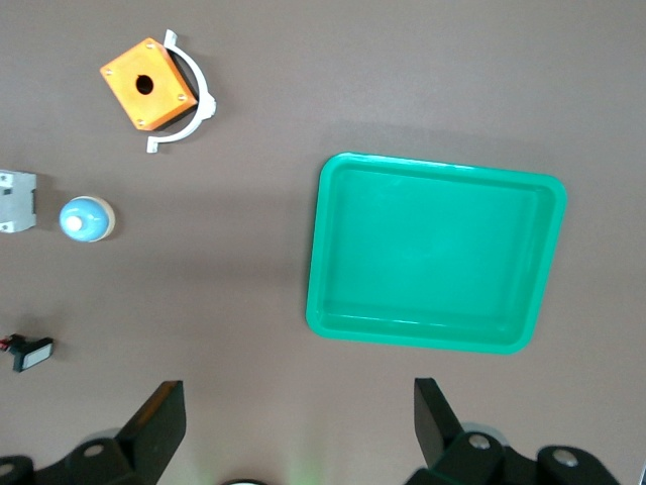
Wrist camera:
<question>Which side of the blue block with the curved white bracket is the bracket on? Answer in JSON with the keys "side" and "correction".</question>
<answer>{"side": "right", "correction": "the block with the curved white bracket is yellow-orange, not blue"}</answer>
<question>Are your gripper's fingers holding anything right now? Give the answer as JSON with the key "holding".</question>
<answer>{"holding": "no"}</answer>
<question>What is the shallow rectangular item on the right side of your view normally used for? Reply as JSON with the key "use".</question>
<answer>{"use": "holding or carrying small items"}</answer>
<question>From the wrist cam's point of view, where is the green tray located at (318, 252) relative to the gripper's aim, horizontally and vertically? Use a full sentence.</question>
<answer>Before approaching the green tray located at (318, 252), the arm must first move 0.5cm right and 0.6cm up.</answer>
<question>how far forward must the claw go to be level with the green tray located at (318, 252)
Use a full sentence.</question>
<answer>In the gripper's forward direction, the gap from the tips to the green tray located at (318, 252) measures 37.0cm.</answer>
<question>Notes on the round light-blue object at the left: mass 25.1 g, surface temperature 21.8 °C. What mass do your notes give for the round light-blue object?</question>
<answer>The notes give its mass as 25.1 g.</answer>
